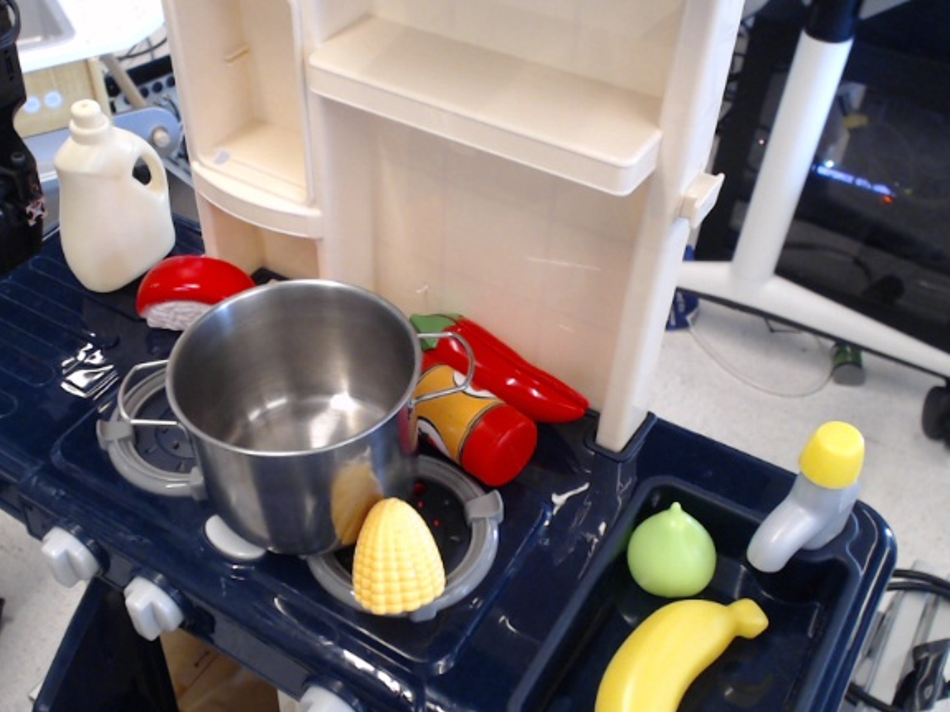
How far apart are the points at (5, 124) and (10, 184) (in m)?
0.025
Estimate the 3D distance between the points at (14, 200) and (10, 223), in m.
0.015
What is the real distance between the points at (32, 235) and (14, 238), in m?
0.009
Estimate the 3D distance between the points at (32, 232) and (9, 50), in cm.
7.8
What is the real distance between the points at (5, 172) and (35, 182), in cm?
2.6
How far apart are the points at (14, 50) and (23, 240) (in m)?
0.081
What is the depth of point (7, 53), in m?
0.410
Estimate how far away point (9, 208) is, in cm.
41.8
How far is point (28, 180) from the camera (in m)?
0.408
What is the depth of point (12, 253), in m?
0.446
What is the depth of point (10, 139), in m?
0.409
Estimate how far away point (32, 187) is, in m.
0.424
